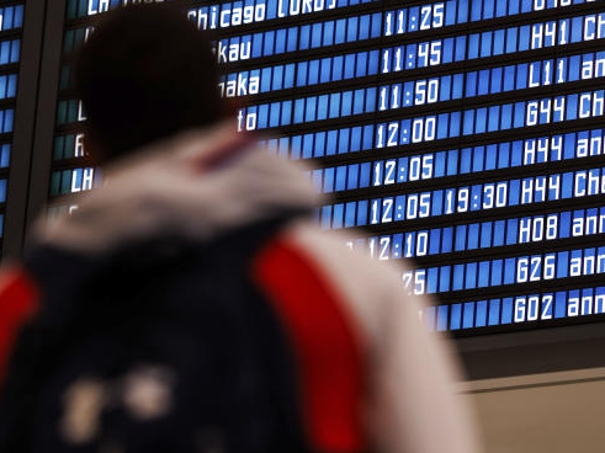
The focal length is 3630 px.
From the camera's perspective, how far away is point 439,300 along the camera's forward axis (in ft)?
24.6

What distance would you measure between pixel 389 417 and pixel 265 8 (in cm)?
555

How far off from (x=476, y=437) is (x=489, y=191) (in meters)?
1.17

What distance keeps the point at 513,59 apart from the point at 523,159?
0.24 metres

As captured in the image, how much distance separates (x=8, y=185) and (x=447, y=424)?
5931 mm

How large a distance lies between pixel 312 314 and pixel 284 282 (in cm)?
4

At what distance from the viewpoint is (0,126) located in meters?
8.70

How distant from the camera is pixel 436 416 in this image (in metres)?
2.69

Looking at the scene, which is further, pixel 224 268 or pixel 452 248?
pixel 452 248

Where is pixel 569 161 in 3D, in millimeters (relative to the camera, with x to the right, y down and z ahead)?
(540, -131, 7319)

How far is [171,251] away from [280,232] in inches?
3.6

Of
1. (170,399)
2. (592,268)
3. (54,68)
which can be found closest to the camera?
(170,399)

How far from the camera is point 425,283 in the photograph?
755 cm

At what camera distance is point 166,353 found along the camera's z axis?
2651 millimetres

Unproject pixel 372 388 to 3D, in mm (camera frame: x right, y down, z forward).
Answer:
(53, 122, 2729)

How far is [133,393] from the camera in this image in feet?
8.57

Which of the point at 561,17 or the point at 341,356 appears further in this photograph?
the point at 561,17

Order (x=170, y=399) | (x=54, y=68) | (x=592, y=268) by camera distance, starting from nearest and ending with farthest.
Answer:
1. (x=170, y=399)
2. (x=592, y=268)
3. (x=54, y=68)

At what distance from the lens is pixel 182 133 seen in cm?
295

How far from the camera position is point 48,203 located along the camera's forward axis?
27.8 feet

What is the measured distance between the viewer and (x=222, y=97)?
3.01 metres

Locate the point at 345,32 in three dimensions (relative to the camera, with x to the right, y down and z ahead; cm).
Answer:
(9, -43, 798)

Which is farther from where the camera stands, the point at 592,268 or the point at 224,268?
the point at 592,268
